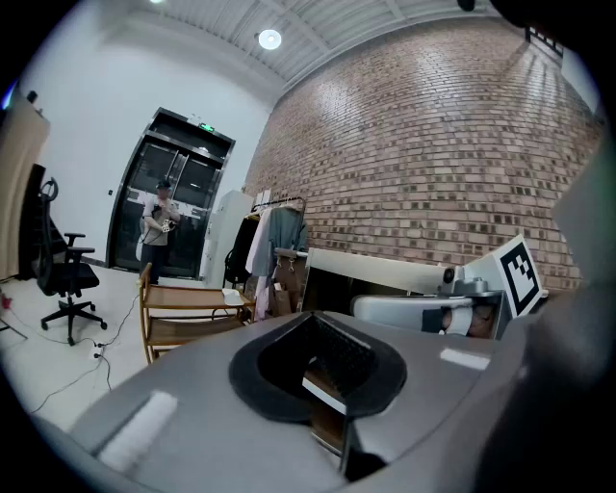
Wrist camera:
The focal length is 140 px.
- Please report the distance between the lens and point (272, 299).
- 76.6 centimetres
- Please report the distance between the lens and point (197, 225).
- 268.2 centimetres
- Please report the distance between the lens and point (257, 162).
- 285.0 centimetres
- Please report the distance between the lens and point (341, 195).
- 120.4 centimetres
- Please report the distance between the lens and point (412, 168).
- 82.4 centimetres
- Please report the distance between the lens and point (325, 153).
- 143.5 centimetres
